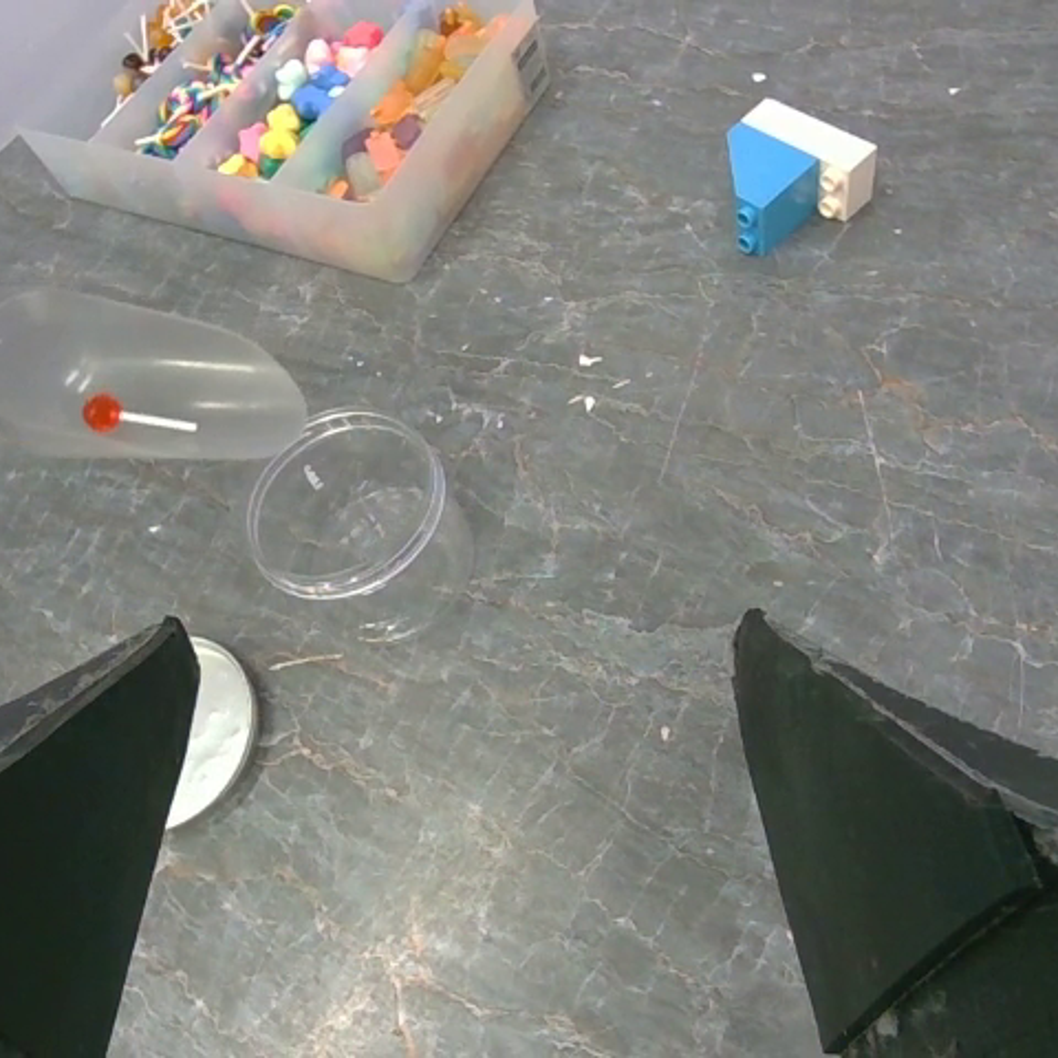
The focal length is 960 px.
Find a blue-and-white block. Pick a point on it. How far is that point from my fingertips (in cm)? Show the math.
Where the fingertips would meet: pixel (461, 639), depth ≈ 15.0 cm
Blue-and-white block: pixel (770, 166), depth ≈ 43.6 cm
Forward = object depth − fingertip depth = 43.6 − 15.0 = 28.6 cm
Right of the fingertips ≈ 13.9 cm
Down from the fingertips ≈ -18.5 cm
Distance = √(forward² + right² + down²) = √(28.6² + 13.9² + (-18.5)²) = 36.8 cm
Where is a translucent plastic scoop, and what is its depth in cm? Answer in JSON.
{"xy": [109, 380], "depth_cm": 33.5}
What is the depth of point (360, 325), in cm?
50.1
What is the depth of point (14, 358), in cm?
31.8
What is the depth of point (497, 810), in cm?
35.9
